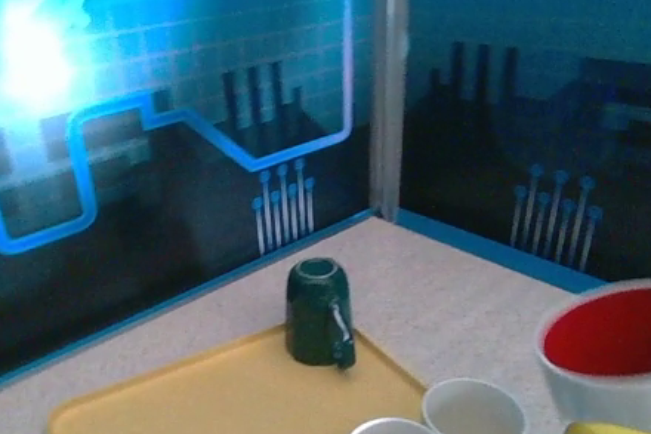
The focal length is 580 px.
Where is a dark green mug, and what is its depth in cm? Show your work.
Position in the image: (321, 339)
Endpoints: (320, 258), (320, 365)
Size in pixels = 365 - 258 = 107 px
Actual size ≈ 12.6 cm
Depth = focal length * actual size / size in pixels = 580 * 12.6 / 107 = 68.3 cm
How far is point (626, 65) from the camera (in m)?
0.71
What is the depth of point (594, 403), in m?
0.25
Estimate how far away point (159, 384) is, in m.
0.67
